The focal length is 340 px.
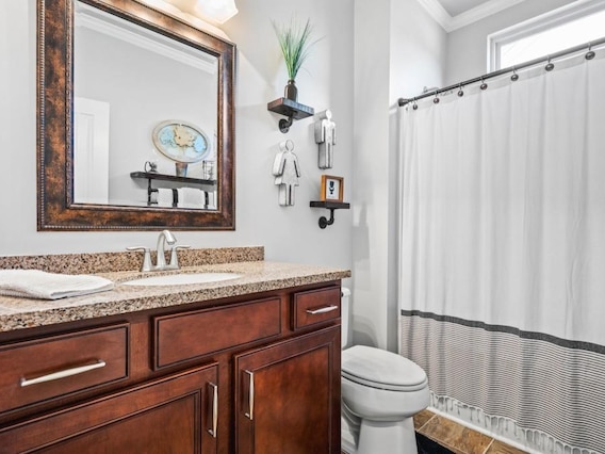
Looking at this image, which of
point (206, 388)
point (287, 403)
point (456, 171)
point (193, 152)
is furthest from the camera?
point (456, 171)

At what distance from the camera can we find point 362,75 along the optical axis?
2.23 metres

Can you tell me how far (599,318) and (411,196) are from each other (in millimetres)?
1050

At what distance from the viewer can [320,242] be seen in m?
2.05

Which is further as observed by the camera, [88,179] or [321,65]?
[321,65]

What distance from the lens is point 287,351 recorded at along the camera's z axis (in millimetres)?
1136

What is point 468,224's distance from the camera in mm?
1902

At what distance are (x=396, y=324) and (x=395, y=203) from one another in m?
0.78

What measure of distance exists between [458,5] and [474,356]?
2.36 metres

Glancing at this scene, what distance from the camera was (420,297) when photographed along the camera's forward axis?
6.79 ft

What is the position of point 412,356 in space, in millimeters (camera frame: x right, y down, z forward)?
(671, 789, 2098)

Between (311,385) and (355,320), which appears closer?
(311,385)

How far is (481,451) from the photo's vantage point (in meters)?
1.71

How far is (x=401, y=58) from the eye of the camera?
85.1 inches

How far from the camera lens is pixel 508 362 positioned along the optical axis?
1752 millimetres

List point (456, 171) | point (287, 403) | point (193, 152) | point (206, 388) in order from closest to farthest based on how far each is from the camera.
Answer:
point (206, 388) → point (287, 403) → point (193, 152) → point (456, 171)

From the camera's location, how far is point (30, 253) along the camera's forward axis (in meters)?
1.10

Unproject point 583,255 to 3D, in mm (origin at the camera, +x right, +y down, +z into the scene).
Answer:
(1246, 125, 1534)

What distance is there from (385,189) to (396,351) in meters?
1.03

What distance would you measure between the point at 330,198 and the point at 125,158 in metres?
1.07

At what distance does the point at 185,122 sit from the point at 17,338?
1.07 meters

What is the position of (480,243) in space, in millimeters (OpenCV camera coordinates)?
(956, 89, 1847)
